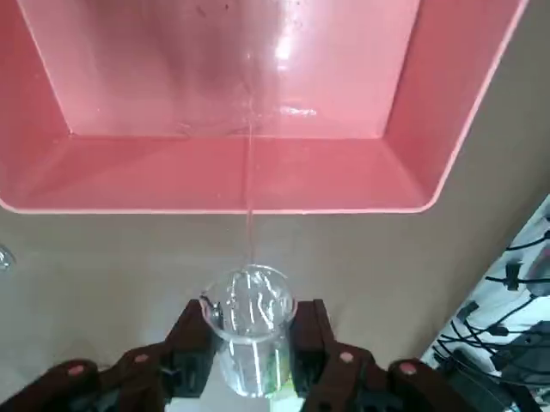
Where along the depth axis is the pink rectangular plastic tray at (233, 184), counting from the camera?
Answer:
It's 27.1 centimeters away.
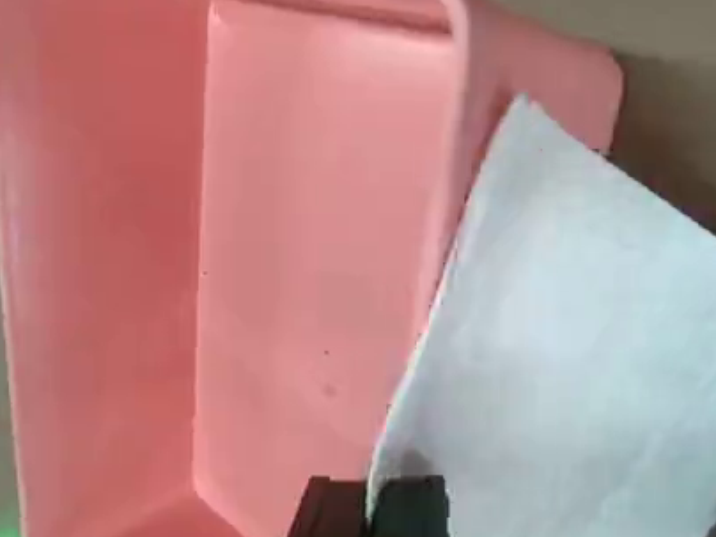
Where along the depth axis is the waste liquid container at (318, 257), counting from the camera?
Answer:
It's 32.1 centimeters away.
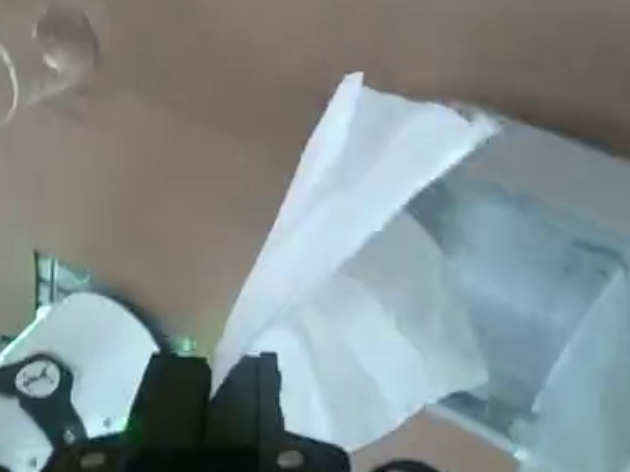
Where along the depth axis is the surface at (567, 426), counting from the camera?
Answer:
It's 32.2 centimeters away.
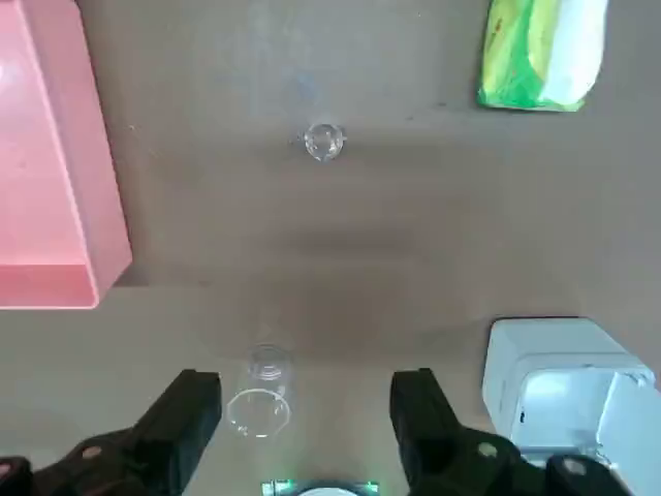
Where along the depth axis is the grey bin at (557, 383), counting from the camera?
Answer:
It's 52.7 centimeters away.
